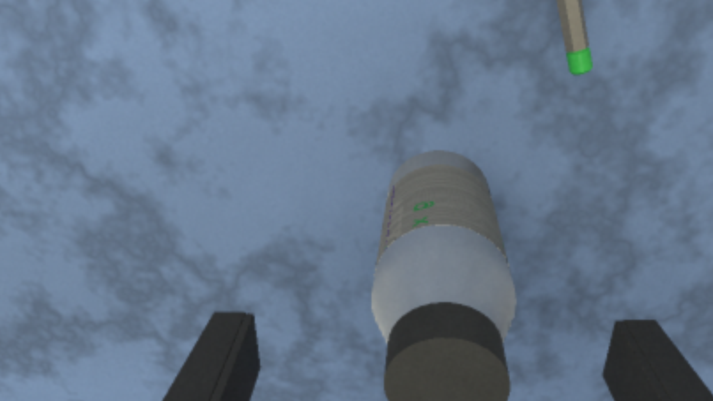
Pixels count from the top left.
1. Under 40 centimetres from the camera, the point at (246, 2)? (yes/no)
yes
